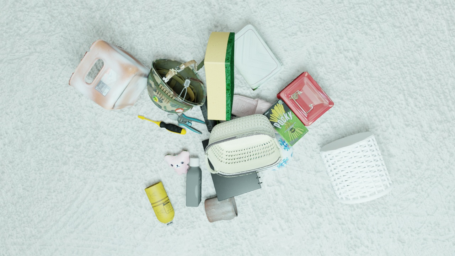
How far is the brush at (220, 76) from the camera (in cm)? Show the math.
Edge pixels: (219, 32), (218, 120)
Real size across the view ≈ 29.1 cm
Size in pixels = √((219 - 218)² + (120 - 32)²) = 88 px
Focal length ≈ 330 px
Distance = focal length · real size / size in pixels = 330 · 29.1 / 88 = 109.1 cm
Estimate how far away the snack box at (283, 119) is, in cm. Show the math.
Edge pixels: (271, 106), (300, 138)
Real size across the view ≈ 14.9 cm
Size in pixels = √((300 - 271)² + (138 - 106)²) = 43 px
Distance = focal length · real size / size in pixels = 330 · 14.9 / 43 = 114.3 cm
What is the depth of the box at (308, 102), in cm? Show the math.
Edge pixels: (290, 82), (320, 116)
Real size across the view ≈ 15.8 cm
Size in pixels = √((320 - 290)² + (116 - 82)²) = 45 px
Distance = focal length · real size / size in pixels = 330 · 15.8 / 45 = 115.9 cm
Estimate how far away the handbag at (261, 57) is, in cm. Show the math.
Edge pixels: (235, 34), (269, 79)
Real size across the view ≈ 20.2 cm
Size in pixels = √((269 - 235)² + (79 - 34)²) = 56 px
Distance = focal length · real size / size in pixels = 330 · 20.2 / 56 = 119.0 cm
